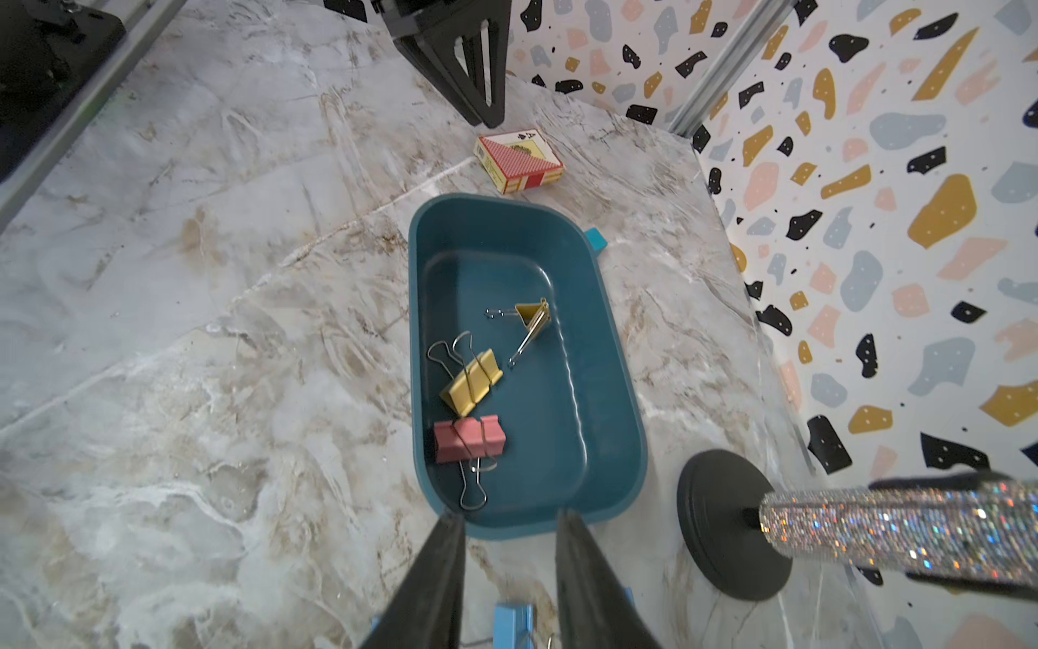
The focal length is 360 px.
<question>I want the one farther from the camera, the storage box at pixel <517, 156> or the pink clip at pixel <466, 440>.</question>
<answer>The storage box.</answer>
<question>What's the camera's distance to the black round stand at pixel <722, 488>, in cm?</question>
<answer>32.5 centimetres.</answer>
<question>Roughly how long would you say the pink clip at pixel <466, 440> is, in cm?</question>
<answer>5.1 centimetres.</answer>
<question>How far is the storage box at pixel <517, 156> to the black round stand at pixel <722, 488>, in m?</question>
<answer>0.382 metres.</answer>
